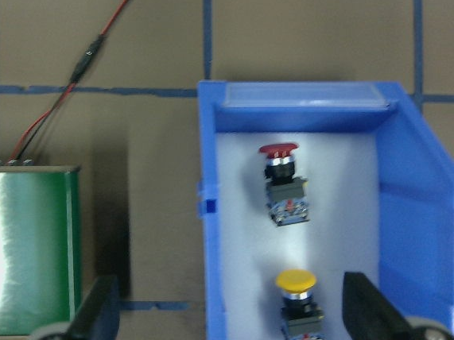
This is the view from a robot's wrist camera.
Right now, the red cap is 0.21 metres from the gripper tips.
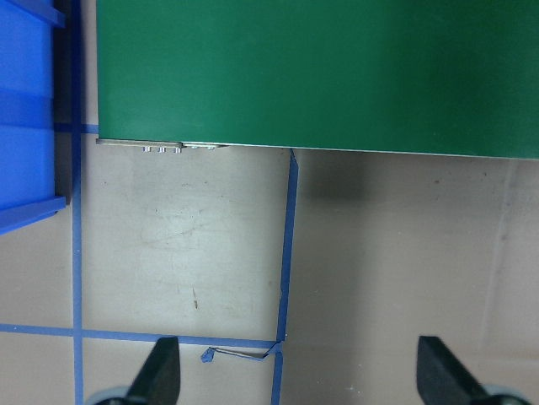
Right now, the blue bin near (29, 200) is 0.34 metres from the gripper tips.
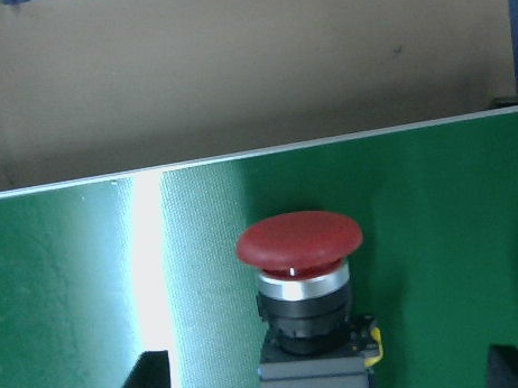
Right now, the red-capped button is 0.04 metres from the gripper tips.
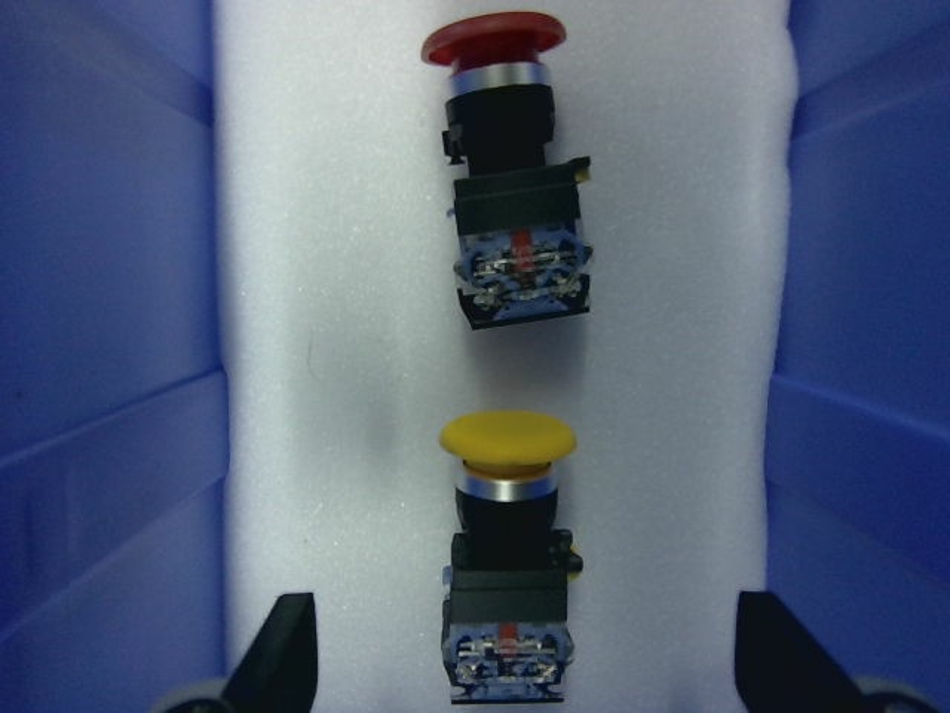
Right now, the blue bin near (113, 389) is 0.11 metres from the gripper tips.
